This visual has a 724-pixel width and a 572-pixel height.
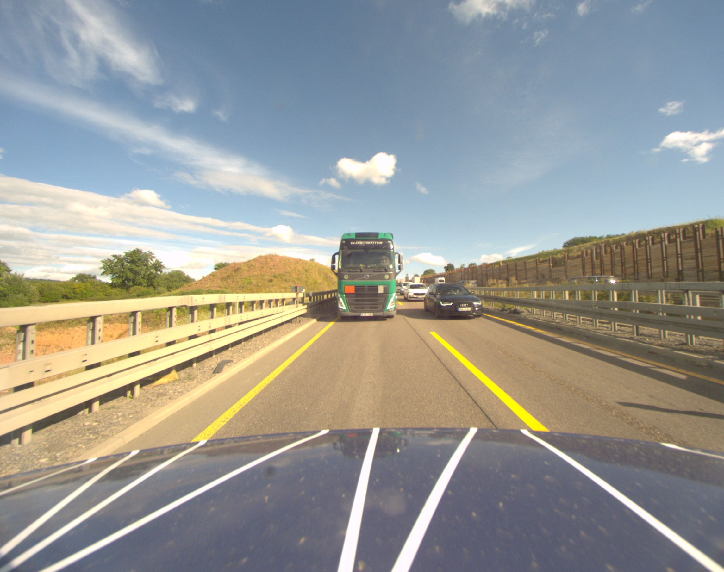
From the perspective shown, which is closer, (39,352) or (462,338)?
(462,338)

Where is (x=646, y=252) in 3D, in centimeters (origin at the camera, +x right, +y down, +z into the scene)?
(2361, -277, 2263)

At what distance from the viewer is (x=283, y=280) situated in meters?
75.2

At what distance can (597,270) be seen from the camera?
27.9 m

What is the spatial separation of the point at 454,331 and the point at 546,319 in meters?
4.24

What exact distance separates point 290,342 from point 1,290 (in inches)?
3867

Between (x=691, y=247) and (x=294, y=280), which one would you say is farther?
(x=294, y=280)

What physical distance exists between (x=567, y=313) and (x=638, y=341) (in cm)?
227

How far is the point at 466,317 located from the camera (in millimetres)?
12749

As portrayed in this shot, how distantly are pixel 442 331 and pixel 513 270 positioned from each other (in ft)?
140

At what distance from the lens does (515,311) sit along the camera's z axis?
12.4m

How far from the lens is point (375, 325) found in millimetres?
11132

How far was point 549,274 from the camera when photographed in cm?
3605

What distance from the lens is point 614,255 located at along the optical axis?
1013 inches

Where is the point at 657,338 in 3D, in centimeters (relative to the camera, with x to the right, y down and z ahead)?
(719, 128, 664)

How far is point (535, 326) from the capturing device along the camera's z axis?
32.1 ft

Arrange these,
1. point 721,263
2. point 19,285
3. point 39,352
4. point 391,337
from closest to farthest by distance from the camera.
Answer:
point 391,337 < point 721,263 < point 39,352 < point 19,285

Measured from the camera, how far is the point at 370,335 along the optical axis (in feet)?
30.0

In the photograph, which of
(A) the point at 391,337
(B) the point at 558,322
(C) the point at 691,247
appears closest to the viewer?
(A) the point at 391,337

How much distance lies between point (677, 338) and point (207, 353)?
9063mm

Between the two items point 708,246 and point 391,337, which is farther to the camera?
point 708,246

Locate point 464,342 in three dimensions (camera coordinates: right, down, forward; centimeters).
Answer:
(279, 152, 769)

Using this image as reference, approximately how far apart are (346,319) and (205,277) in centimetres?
7969
